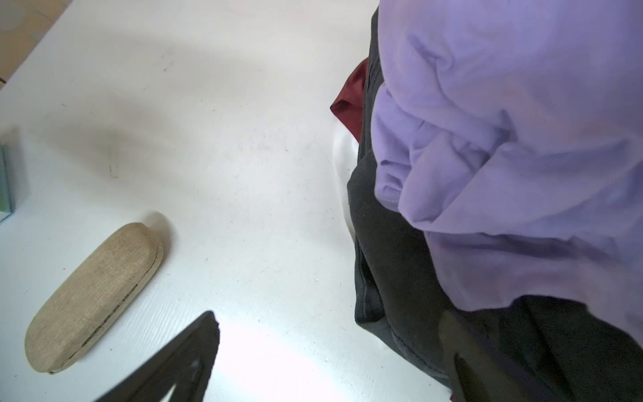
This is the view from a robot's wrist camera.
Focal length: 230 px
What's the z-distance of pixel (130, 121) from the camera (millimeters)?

327 mm

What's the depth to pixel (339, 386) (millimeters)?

207 mm

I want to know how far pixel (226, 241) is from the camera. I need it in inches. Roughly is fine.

10 in

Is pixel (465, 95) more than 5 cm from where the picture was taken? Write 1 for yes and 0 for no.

1

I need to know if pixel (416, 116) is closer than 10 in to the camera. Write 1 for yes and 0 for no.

1

